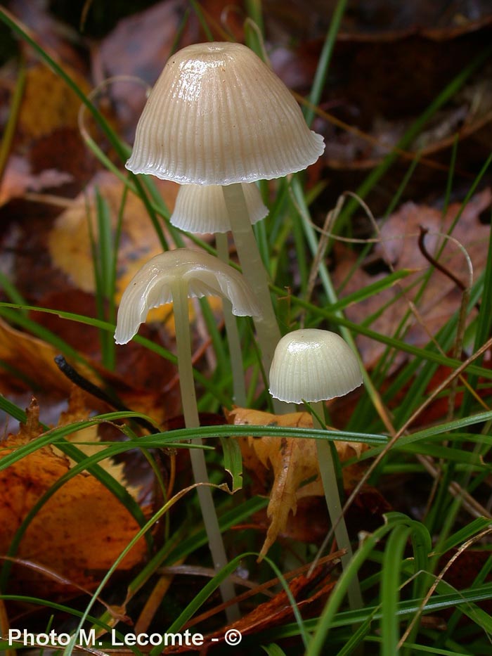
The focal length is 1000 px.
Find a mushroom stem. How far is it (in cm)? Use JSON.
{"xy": [197, 453], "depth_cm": 13.8}
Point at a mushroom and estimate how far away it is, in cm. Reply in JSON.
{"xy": [179, 287], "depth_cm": 13.3}
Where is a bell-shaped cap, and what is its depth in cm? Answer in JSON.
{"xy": [221, 121], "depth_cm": 12.7}
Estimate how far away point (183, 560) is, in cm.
15.1
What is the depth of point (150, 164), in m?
0.131
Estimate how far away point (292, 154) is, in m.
0.132
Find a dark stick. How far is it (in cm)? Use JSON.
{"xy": [98, 391], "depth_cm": 14.7}
